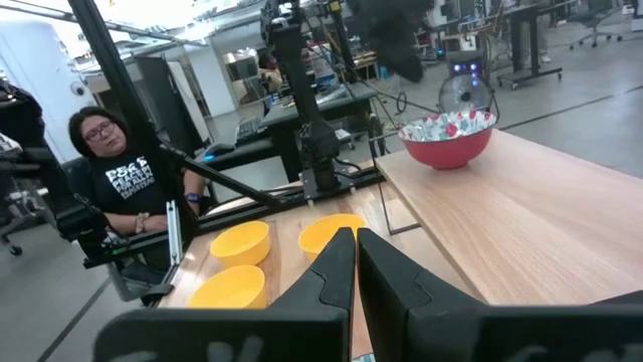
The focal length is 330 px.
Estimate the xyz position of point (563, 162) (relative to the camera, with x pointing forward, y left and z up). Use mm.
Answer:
(365, -271, 24)

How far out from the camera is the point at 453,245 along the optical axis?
29.5 centimetres

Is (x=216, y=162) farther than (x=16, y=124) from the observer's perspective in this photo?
Yes

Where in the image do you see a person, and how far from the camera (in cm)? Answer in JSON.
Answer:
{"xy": [111, 172], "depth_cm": 132.6}

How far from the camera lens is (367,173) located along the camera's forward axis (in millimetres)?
847

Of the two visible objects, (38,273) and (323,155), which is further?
(38,273)

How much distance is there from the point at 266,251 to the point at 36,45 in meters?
4.289

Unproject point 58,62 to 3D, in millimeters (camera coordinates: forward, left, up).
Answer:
(3498, 2859, 1306)

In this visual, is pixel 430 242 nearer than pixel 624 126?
Yes

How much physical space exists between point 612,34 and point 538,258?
6702 millimetres

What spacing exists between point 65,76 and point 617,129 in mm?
5320

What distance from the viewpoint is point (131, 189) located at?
1.354 metres

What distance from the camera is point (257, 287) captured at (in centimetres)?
51.7

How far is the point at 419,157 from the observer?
41.4 cm

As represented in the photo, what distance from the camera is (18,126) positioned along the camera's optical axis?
650 millimetres

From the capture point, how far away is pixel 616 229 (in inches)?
10.17

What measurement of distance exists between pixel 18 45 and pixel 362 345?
4590 millimetres

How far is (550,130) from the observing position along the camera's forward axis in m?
2.940
